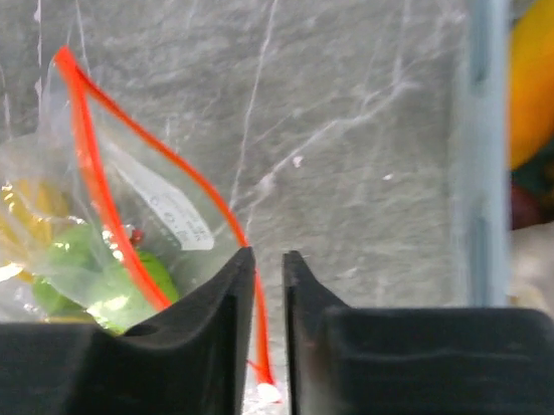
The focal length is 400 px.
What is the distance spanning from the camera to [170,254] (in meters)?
0.363

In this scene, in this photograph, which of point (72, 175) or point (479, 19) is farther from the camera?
point (72, 175)

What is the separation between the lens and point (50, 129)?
394 millimetres

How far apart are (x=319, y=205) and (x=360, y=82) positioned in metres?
0.109

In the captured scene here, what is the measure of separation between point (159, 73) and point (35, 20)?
152 millimetres

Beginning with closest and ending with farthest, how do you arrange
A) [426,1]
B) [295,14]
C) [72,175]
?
[426,1]
[295,14]
[72,175]

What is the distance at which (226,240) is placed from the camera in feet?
1.155

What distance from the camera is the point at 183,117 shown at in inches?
14.32

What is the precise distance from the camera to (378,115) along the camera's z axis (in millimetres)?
326

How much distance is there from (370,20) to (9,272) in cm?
40.9

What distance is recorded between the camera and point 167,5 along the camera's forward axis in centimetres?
36.9

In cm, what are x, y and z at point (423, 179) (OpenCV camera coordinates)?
(11.9, -2.3, 31.8)

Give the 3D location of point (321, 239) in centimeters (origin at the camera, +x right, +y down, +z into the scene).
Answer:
(3.7, 2.7, 33.4)

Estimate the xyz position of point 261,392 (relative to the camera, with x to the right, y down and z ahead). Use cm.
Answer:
(-1.3, 16.1, 34.2)

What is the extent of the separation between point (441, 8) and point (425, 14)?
0.013m

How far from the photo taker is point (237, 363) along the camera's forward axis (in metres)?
0.090

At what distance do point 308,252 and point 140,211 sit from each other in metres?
0.162

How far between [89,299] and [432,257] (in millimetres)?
276

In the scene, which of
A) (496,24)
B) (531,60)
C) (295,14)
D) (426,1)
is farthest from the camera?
(295,14)

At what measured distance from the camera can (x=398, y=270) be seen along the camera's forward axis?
32.0cm

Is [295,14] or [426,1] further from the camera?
[295,14]

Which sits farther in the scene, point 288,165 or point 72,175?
point 72,175

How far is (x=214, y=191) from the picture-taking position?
0.355 m
